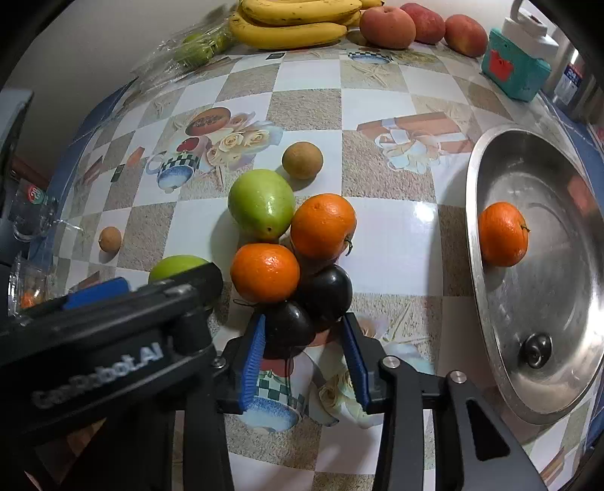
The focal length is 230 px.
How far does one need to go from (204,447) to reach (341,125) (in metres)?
0.21

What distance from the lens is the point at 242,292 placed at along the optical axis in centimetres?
11.6

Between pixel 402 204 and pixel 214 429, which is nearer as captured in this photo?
pixel 214 429

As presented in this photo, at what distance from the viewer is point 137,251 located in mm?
169

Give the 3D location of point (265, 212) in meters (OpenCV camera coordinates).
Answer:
(-0.017, -0.023, 0.110)

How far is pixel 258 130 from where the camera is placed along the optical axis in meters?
0.17

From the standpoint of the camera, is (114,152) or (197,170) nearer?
(197,170)

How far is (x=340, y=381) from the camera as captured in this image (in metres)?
0.12

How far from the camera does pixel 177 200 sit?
6.81 inches

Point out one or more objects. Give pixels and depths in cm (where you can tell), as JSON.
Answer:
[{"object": "teal box", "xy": [515, 70]}, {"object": "steel dish", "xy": [502, 321]}, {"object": "mango", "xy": [262, 204], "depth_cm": 11.1}, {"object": "dark plum", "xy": [283, 332], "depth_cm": 11.6}]

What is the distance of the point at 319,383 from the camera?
0.12 meters

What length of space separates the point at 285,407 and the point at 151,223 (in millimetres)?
182

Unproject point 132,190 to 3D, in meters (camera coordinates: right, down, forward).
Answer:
(-0.179, -0.073, 0.191)

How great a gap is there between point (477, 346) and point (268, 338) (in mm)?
132

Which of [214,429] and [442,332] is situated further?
[442,332]

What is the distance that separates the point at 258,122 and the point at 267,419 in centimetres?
23.2

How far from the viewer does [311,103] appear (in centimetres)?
17.4

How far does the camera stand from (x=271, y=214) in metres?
0.11
